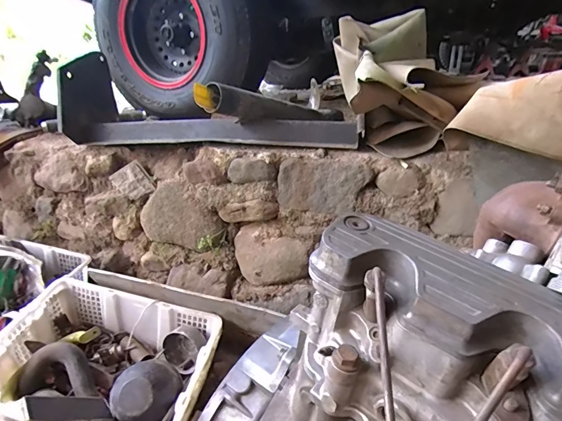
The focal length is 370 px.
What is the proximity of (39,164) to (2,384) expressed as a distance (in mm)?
718

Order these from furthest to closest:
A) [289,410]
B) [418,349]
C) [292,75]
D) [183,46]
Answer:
1. [292,75]
2. [183,46]
3. [289,410]
4. [418,349]

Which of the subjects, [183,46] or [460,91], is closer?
[460,91]

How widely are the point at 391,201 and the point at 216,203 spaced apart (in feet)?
1.550

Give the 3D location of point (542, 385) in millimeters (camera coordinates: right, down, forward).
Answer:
(194, 130, 279)

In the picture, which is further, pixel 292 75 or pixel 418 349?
pixel 292 75

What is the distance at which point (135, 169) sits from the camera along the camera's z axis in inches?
45.03

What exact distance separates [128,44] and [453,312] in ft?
5.422

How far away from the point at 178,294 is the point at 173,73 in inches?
41.56

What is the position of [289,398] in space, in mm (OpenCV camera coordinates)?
(9, 216, 425)

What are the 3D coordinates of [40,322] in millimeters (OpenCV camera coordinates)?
(-640, 299, 968)

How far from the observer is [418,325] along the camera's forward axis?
1.036ft

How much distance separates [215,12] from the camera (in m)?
1.319

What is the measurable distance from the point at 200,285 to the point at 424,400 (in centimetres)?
88.9

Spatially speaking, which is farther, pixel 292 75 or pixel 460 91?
pixel 292 75

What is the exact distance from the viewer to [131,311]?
3.215ft

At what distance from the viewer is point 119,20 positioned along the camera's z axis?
4.707ft

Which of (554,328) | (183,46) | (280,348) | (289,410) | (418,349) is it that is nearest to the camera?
(554,328)

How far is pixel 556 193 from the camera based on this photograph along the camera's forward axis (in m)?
0.416

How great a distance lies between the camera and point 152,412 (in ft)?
2.534

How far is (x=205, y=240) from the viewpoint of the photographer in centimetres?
106.4

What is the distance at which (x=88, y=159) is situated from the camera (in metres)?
1.162

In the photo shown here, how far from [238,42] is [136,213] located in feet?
2.360
